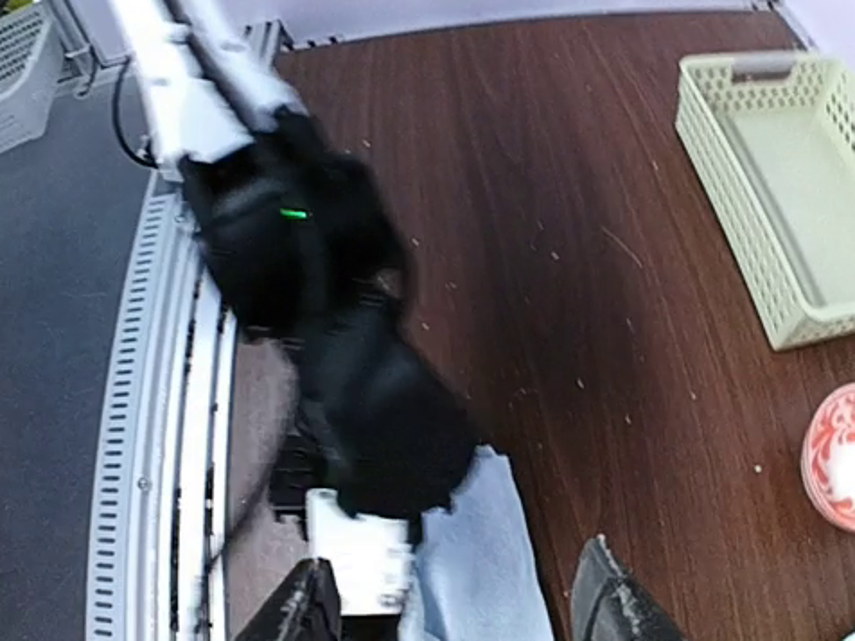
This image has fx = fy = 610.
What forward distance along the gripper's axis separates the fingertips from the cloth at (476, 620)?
17.8 cm.
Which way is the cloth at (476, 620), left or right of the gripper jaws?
Right.
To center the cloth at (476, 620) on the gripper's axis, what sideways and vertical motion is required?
Right by 1.8 cm and down by 28.7 cm.
